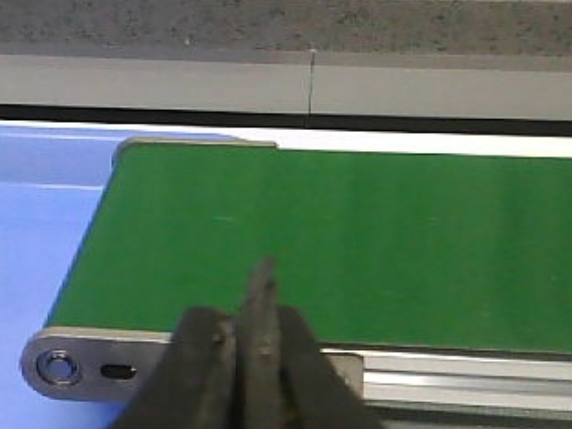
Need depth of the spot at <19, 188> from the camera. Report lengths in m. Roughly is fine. Close to 0.53 m.
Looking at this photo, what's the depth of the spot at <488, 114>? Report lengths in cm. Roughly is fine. Looks like 62 cm.
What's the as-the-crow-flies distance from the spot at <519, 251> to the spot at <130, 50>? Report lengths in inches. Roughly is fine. About 13 in, straight-line.
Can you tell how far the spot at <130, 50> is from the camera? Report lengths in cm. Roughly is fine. Estimated at 60 cm.
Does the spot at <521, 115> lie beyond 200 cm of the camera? no
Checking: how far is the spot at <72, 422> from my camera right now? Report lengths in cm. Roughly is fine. I'd say 36 cm.
